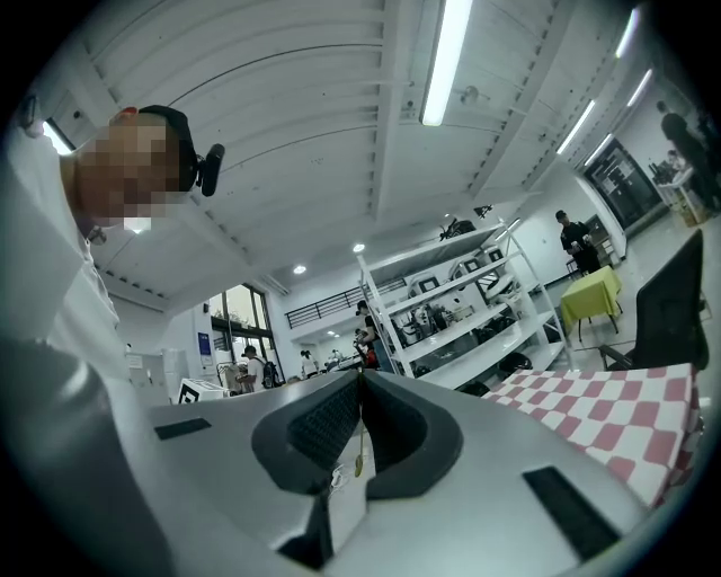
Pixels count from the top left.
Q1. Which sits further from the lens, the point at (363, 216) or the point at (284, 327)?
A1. The point at (284, 327)

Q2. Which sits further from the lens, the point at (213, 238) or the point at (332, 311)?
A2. The point at (332, 311)

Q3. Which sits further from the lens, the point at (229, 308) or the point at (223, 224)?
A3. The point at (229, 308)

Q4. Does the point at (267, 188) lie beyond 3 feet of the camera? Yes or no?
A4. Yes

